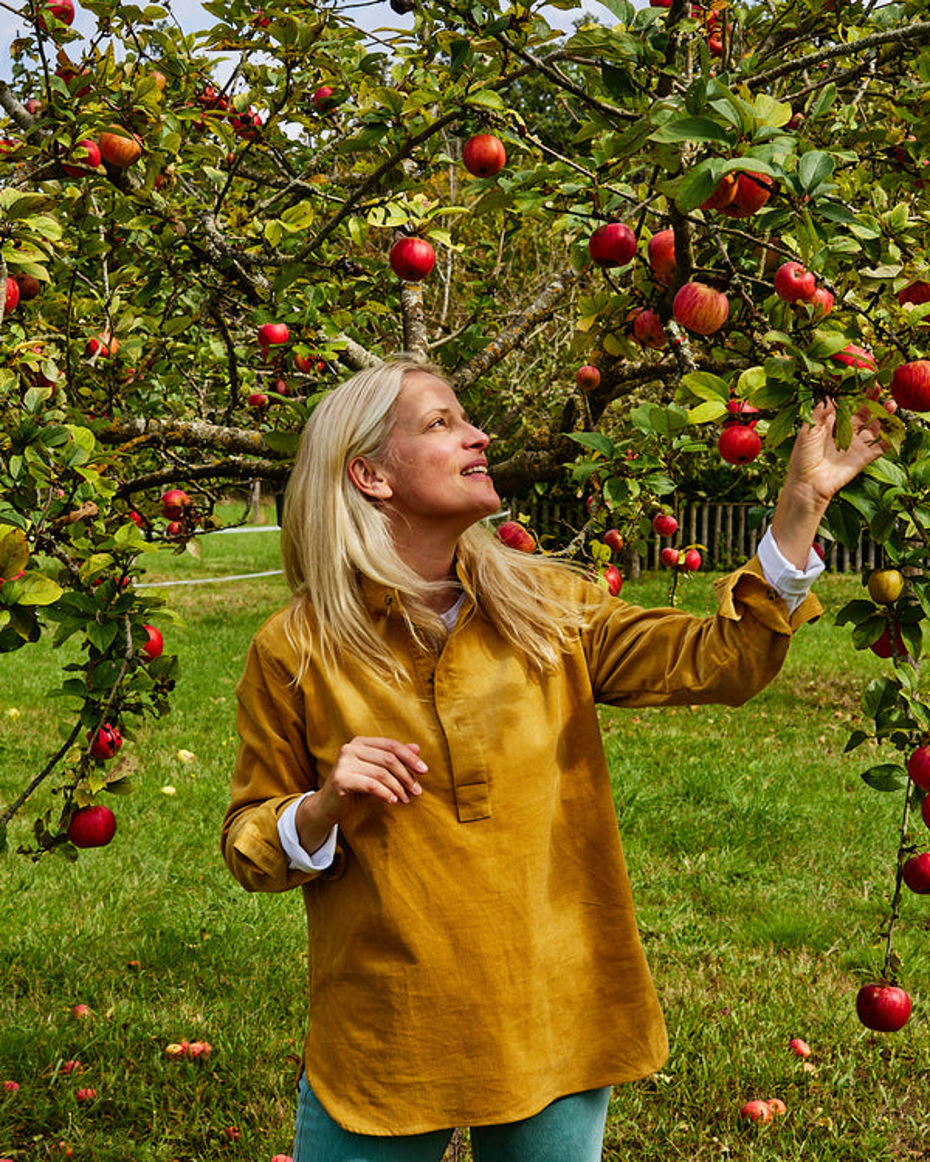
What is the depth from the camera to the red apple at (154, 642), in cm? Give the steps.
Opposite edges: (152, 625), (148, 662)
Real size across the line of sight ≈ 7.6 cm
Size in pixels = sqrt((152 - 148)^2 + (662 - 625)^2) = 37 px
Focal length ≈ 1090 px
Depth = focal length * real size / size in pixels = 1090 * 7.6 / 37 = 223.9 cm
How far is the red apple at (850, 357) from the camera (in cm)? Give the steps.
Opposite edges: (830, 356), (876, 366)
Real size across the line of sight ≈ 5.4 cm
Size in pixels = sqrt((876 - 830)^2 + (366 - 356)^2) = 47 px
Depth = focal length * real size / size in pixels = 1090 * 5.4 / 47 = 125.2 cm
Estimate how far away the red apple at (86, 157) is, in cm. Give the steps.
Opposite edges: (95, 142), (73, 177)
Real size across the line of sight ≈ 7.4 cm
Size in pixels = sqrt((95 - 73)^2 + (177 - 142)^2) = 41 px
Depth = focal length * real size / size in pixels = 1090 * 7.4 / 41 = 196.7 cm
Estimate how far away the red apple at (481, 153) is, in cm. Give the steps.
Opposite edges: (484, 134), (484, 178)
Real size across the line of sight ≈ 7.5 cm
Size in pixels = 178 - 134 = 44 px
Depth = focal length * real size / size in pixels = 1090 * 7.5 / 44 = 185.8 cm
